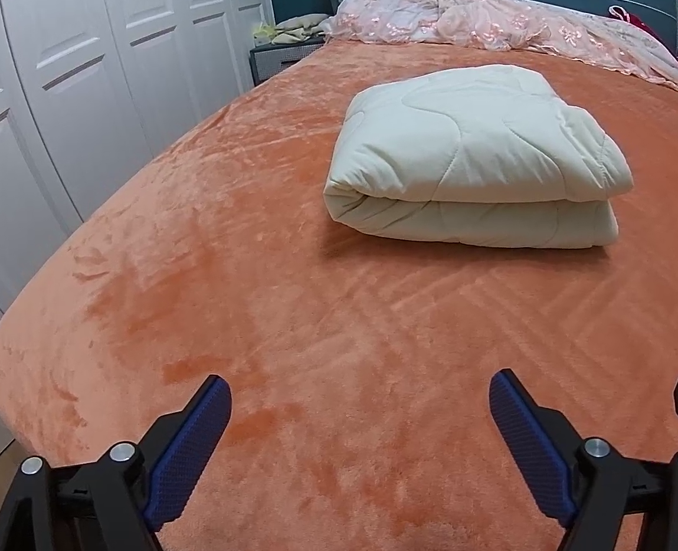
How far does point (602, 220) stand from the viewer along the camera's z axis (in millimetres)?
256

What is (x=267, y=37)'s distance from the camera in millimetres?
1649

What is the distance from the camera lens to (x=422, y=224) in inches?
11.42

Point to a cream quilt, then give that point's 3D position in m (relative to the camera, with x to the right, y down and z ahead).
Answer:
(471, 162), at (0.098, -0.084, 0.249)

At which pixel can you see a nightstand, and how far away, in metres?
[282,50], 1.601 metres

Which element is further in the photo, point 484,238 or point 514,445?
point 484,238

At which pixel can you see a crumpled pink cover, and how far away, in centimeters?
(494, 17), 102.8 centimeters

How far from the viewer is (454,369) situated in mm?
218

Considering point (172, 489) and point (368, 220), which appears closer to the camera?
point (172, 489)

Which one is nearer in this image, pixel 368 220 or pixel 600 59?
pixel 368 220

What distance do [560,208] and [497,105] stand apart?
0.348 ft

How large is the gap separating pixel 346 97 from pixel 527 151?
0.506 meters

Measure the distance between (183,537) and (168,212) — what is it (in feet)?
1.167

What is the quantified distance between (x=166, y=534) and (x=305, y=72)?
0.998 m

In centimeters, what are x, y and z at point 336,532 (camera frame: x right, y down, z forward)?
(-0.3, 13.1, 15.3)

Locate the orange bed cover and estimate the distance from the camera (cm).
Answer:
(300, 351), 24.3 cm

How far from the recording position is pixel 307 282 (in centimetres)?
29.2

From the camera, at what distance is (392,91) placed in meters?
0.353

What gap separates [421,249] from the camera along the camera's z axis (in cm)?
30.8

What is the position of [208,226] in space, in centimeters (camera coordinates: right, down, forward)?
(-13.9, -5.1, 36.8)

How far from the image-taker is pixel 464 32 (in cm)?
105.2
